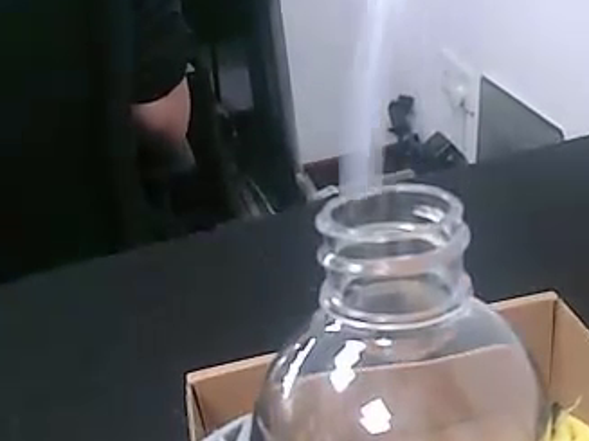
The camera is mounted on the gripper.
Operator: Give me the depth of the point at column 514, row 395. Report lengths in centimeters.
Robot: 10.7
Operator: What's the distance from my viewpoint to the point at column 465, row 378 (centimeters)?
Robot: 10.4
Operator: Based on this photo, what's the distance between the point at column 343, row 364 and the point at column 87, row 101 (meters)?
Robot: 0.581
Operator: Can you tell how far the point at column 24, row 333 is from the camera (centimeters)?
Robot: 46.2
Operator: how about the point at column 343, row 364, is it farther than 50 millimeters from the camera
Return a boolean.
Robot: true
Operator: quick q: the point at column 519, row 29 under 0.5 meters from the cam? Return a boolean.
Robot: false
